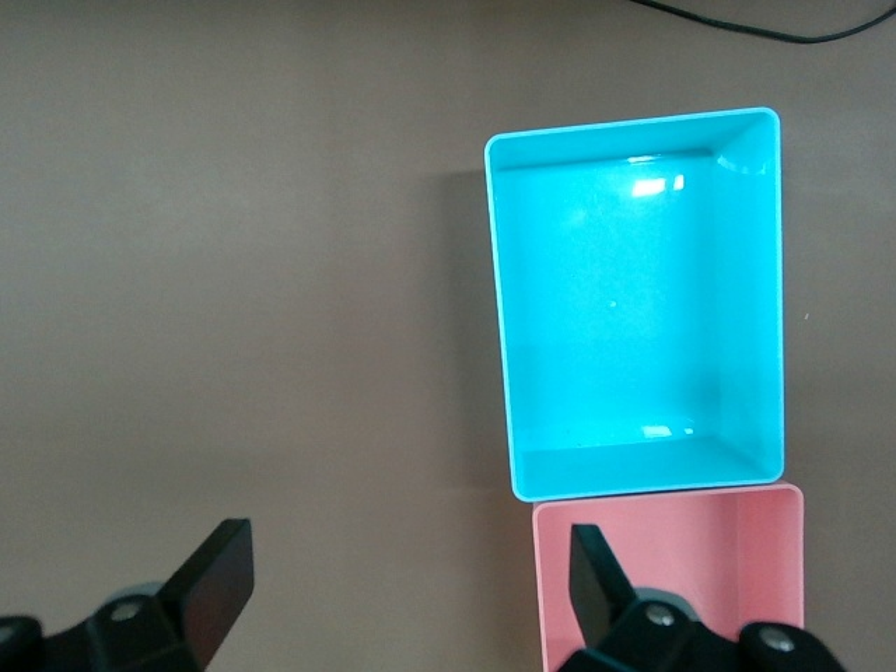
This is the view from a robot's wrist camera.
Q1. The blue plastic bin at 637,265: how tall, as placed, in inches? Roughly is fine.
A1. It stands 4 inches high.

